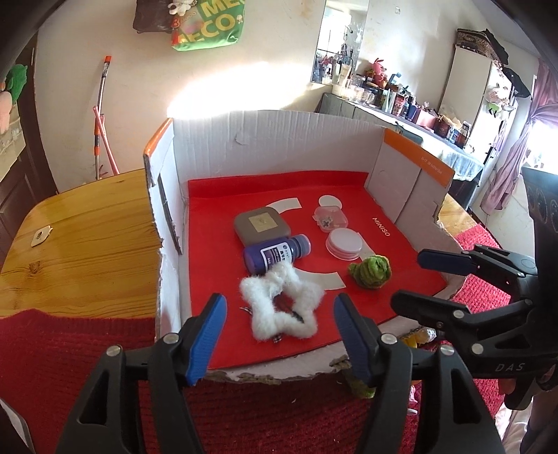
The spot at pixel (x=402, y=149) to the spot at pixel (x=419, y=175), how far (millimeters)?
44 mm
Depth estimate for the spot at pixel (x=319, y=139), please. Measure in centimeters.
25.5 cm
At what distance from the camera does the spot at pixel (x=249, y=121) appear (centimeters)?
21.4 cm
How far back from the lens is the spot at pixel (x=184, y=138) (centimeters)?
19.7 cm
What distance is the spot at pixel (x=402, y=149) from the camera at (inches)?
9.2 in
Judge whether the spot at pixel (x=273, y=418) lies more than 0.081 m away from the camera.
yes
